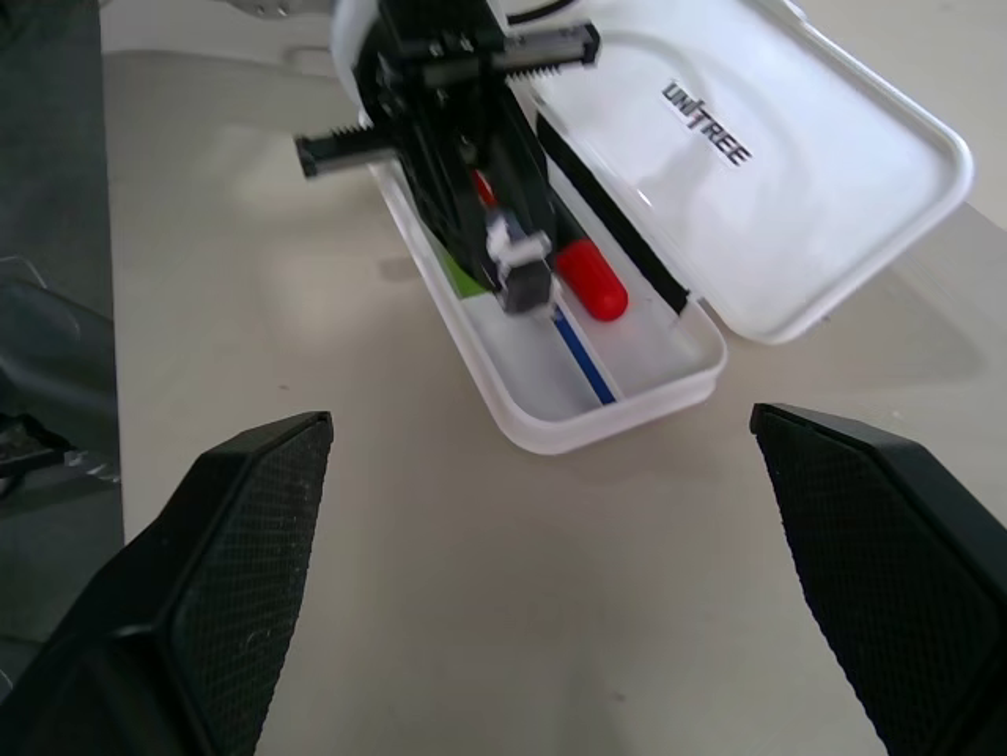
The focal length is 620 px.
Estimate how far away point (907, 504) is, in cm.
6.6
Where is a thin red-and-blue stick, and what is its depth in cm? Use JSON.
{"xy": [582, 361], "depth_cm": 23.0}
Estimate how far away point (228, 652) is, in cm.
6.4
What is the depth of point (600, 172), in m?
0.283
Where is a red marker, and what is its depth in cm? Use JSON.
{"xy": [593, 287], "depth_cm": 24.5}
